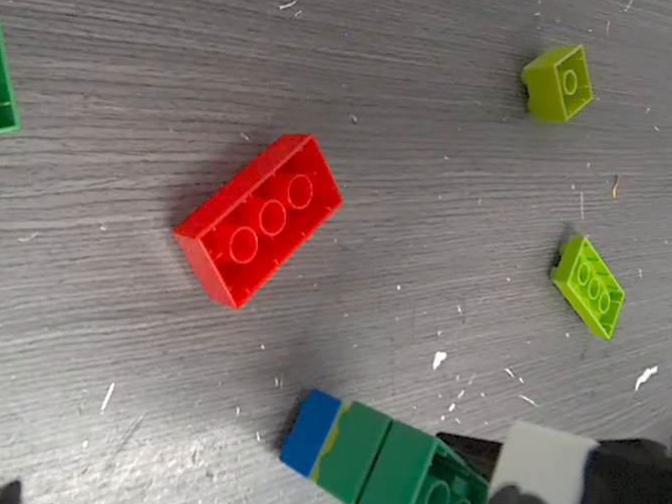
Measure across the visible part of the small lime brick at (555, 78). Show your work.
Real size ≈ 3.8 cm
Edges: (549, 50), (564, 121)
Size in pixels = √((564 − 549)² + (121 − 50)²) = 73 px
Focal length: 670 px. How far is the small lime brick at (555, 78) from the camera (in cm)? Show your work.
Depth = focal length × real size / size in pixels = 670 × 3.8 / 73 = 34.9 cm
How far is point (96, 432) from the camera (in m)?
0.240
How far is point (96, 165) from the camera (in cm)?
23.8
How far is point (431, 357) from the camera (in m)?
0.345
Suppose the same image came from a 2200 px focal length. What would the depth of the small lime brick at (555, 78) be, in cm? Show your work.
Depth = focal length × real size / size in pixels = 2200 × 3.8 / 73 = 114.5 cm
